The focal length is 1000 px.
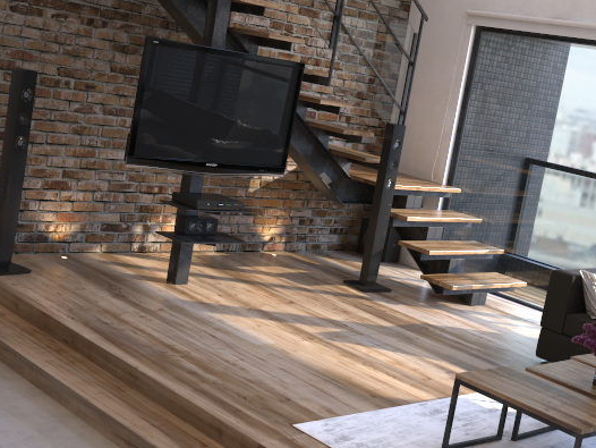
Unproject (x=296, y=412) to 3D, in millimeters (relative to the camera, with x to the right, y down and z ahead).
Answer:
(-5, 842, 4520)

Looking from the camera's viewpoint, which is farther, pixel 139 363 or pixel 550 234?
pixel 550 234

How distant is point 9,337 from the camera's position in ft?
17.2

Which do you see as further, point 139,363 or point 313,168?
point 313,168

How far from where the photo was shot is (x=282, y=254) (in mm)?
7991

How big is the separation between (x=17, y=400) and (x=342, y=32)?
3.28 m

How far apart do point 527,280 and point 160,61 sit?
3371 mm

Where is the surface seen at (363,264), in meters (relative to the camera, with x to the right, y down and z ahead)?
(0.47, 0.29, 7.26)

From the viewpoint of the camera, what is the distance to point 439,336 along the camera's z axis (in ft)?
20.5

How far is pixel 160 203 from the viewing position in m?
7.23

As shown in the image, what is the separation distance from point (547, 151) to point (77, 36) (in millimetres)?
3477

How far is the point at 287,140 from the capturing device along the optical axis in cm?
660

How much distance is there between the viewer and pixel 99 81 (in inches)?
264

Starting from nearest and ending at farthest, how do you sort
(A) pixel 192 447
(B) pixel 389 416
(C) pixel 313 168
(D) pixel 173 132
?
(A) pixel 192 447, (B) pixel 389 416, (D) pixel 173 132, (C) pixel 313 168

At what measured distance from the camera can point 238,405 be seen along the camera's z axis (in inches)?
177

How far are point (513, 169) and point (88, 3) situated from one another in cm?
337

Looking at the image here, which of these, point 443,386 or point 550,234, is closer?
point 443,386

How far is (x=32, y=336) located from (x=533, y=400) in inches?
105

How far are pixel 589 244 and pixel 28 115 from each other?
13.0ft

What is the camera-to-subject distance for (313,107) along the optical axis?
281 inches

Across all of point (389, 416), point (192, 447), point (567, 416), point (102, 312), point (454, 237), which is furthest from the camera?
point (454, 237)

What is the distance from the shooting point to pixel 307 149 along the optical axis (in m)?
7.40

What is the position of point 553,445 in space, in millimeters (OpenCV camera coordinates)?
(1183, 1023, 4593)
